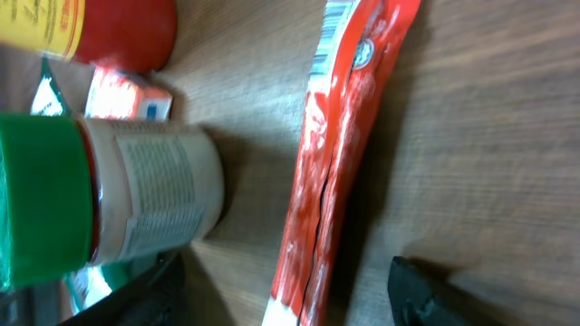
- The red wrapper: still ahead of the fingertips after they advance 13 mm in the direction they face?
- Yes.
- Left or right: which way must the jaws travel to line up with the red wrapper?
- Right.
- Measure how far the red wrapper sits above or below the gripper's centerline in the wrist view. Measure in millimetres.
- Up 72 mm.
